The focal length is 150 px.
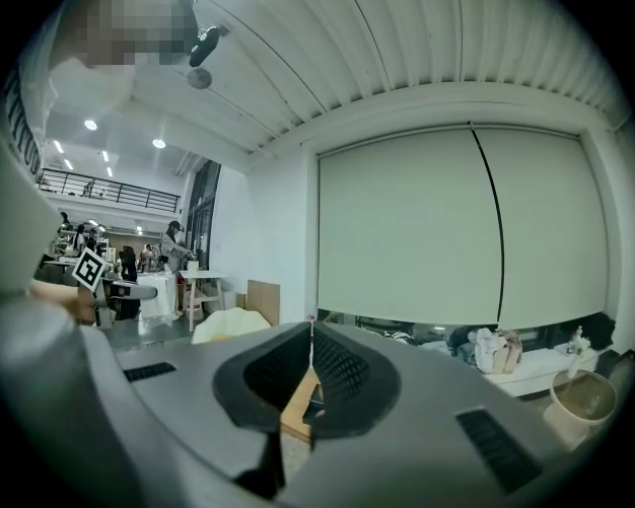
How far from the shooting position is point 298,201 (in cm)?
162.1

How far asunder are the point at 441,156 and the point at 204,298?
125.97 inches

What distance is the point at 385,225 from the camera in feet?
4.391

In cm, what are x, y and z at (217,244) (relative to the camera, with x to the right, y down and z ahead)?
(-191.8, -16.7, 261.7)

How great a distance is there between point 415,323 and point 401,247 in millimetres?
989

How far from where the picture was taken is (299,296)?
5.087ft

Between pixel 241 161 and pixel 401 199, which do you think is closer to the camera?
pixel 401 199

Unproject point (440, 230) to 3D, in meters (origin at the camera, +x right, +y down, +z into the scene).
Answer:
(1.046, -0.191, 1.090)

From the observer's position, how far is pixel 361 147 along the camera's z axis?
4.813 ft

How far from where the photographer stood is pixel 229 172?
2.599 m

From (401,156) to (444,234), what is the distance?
0.858 meters

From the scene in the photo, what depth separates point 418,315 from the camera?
3.784 feet

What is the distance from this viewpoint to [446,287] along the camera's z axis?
3.442 feet

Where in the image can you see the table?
(295, 404)

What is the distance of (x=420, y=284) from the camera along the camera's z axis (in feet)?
3.825

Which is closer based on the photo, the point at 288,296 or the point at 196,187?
the point at 288,296

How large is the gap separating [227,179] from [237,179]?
1.565 feet

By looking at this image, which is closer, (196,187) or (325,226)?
(325,226)
